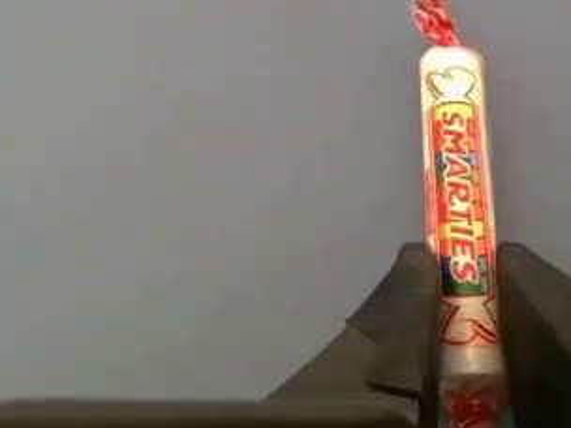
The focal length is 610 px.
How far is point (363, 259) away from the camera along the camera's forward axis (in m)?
0.11

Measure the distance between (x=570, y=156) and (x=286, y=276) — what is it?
0.181 ft

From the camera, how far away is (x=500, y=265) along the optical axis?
95mm

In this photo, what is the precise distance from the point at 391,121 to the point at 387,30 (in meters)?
0.02

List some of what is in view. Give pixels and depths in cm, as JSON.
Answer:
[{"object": "pink-and-white candy stick", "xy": [457, 213], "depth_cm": 9.5}]

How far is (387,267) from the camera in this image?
4.16 inches

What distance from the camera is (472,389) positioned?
89 millimetres

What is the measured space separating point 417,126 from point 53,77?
0.08 meters

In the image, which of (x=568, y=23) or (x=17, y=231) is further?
(x=17, y=231)

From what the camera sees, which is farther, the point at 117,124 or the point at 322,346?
the point at 117,124

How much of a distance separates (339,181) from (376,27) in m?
0.03

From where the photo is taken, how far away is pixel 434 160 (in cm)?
10.0

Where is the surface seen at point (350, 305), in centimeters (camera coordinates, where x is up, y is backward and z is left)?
(-1.6, -10.6, -1.1)

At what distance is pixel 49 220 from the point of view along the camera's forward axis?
0.13 m

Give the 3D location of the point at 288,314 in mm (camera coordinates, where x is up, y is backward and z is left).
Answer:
(-17, -108, -1)

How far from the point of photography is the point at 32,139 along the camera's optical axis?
13.7cm

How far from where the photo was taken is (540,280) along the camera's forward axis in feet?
0.28
